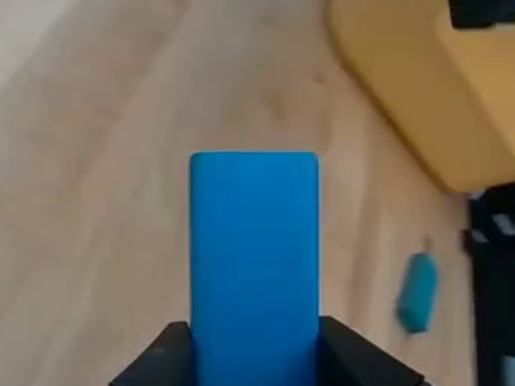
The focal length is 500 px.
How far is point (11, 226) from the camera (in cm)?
18.3
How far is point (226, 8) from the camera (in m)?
0.325
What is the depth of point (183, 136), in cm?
26.2
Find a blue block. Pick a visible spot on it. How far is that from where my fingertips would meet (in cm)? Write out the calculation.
Where the fingertips would meet: at (239, 351), depth: about 11.0 cm
Blue block: at (252, 188), depth: about 9.2 cm
Ahead = object depth - fingertip depth = 9.2 - 11.0 = -1.8 cm
Right of the fingertips: about 0.1 cm
Down from the fingertips: about -3.3 cm
Total distance = sqrt(ahead^2 + right^2 + down^2) = sqrt((-1.8)^2 + 0.1^2 + (-3.3)^2) = 3.8 cm
